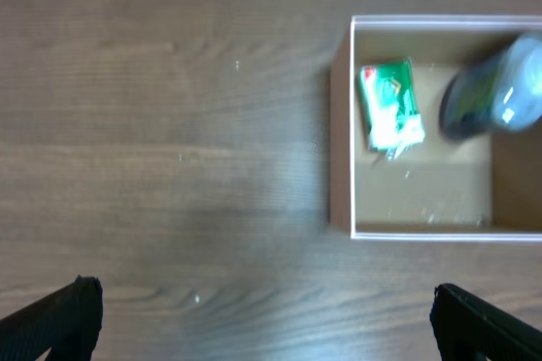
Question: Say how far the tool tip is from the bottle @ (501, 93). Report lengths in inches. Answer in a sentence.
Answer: The gap from the gripper tips to the bottle @ (501, 93) is around 11.4 in.

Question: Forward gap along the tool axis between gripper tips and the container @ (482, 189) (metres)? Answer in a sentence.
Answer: Projected onto the approach axis, the distance from the fingertips to the container @ (482, 189) comes to 0.262 m.

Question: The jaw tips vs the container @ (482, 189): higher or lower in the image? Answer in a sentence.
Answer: In the image, the jaw tips appear lower than the container @ (482, 189).

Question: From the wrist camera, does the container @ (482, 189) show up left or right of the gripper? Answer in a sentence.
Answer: The side of the gripper that the container @ (482, 189) is on is the right.

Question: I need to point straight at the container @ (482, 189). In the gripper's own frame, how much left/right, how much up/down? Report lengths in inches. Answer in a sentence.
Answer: To center the container @ (482, 189) on the tool axis, the gripper moves 9.5 in right and 4.2 in down.

